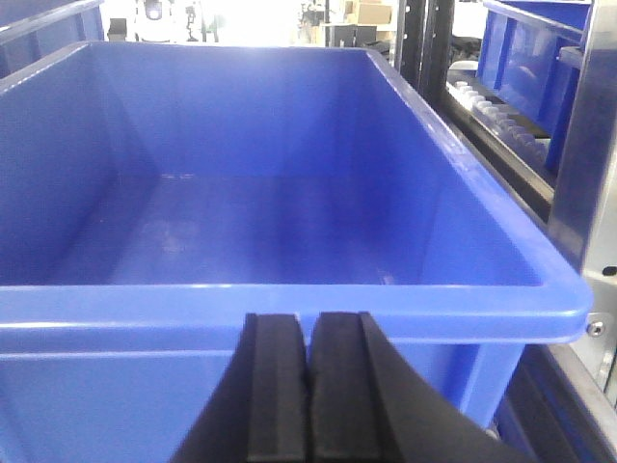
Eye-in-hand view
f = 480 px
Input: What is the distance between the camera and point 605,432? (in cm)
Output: 28.5 centimetres
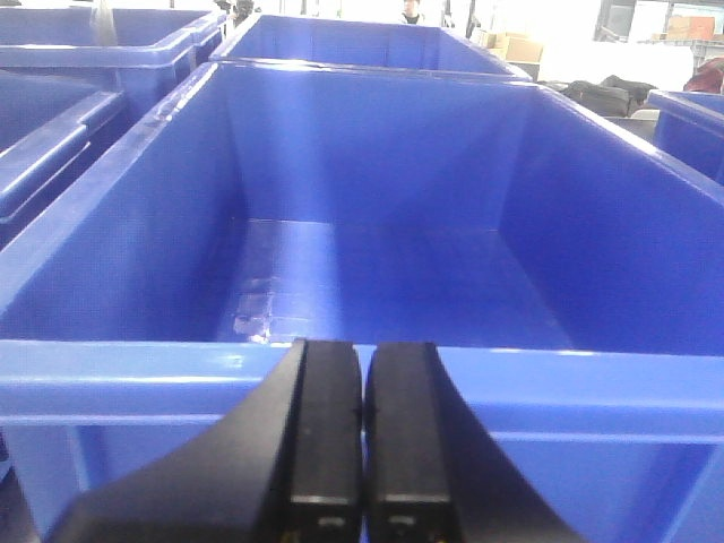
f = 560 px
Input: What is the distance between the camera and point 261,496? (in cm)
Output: 6.3 centimetres
